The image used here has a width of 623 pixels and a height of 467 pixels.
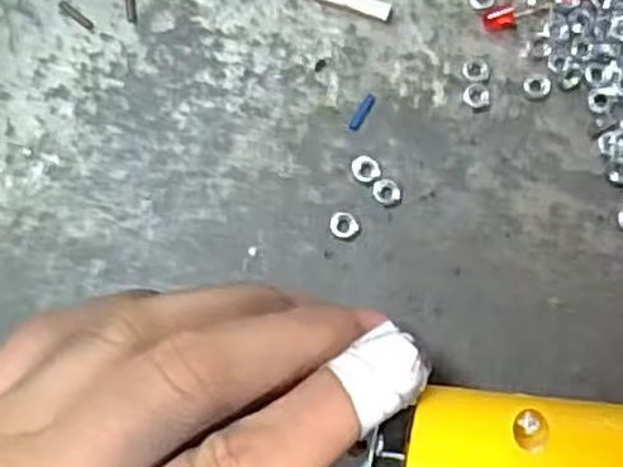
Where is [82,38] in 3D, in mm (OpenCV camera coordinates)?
(-60, -51, 222)

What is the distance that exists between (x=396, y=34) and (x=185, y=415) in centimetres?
11.9

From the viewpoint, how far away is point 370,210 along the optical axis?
211mm

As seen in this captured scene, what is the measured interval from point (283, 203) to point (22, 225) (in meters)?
0.067

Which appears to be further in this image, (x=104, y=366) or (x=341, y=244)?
(x=341, y=244)

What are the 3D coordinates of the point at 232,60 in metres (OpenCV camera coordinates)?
(-0.021, -0.046, 0.219)

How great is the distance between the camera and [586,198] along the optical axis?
0.684ft

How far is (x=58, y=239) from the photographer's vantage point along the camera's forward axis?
0.705 feet

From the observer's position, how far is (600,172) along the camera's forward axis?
0.683ft

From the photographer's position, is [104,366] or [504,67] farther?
[504,67]

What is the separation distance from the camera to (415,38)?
217mm

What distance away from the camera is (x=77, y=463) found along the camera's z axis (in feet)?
0.474

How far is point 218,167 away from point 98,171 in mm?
31

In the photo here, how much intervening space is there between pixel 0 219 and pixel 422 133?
11.2cm

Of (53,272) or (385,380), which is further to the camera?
(53,272)

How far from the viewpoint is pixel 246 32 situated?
22.0 centimetres

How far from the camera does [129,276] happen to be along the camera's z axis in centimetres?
21.3

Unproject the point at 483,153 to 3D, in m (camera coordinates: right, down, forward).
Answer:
(0.045, -0.021, 0.212)

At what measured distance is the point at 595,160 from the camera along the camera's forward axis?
209 millimetres

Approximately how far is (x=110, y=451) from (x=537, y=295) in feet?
0.375

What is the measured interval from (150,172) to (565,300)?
113 mm
